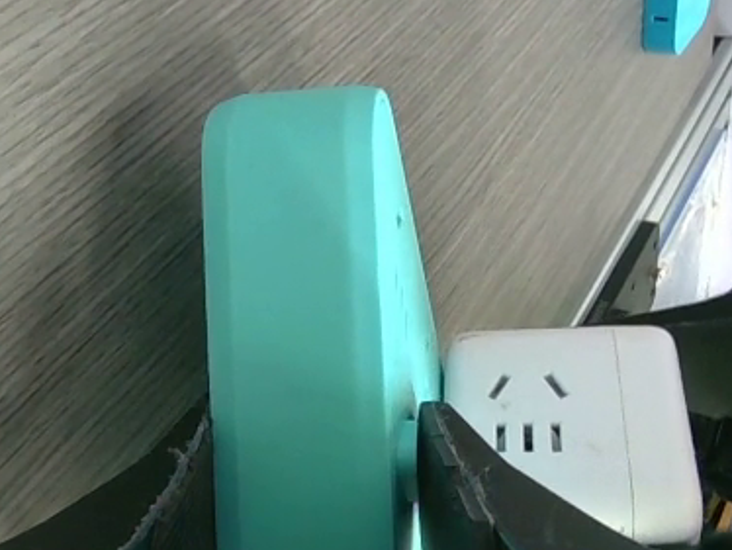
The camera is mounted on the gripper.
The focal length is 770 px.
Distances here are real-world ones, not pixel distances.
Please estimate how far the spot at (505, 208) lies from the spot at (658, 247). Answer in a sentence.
A straight line from the spot at (505, 208) to the spot at (658, 247) would be 24.7cm long.
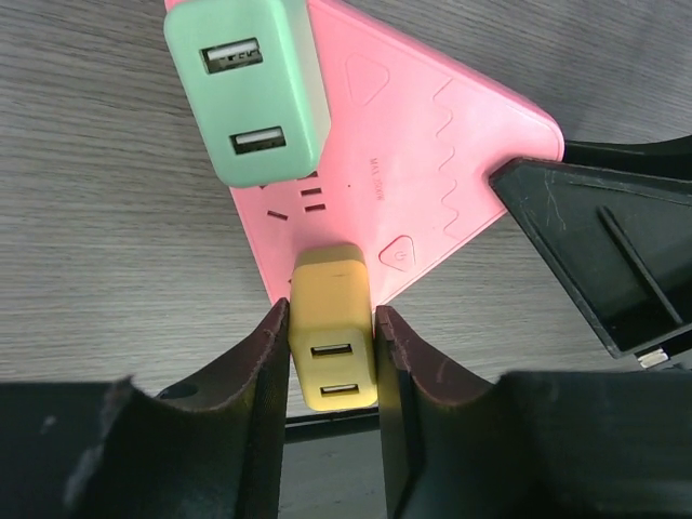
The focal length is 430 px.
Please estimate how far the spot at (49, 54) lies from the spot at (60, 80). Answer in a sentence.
A straight line from the spot at (49, 54) to the spot at (60, 80) would be 0.8cm long.
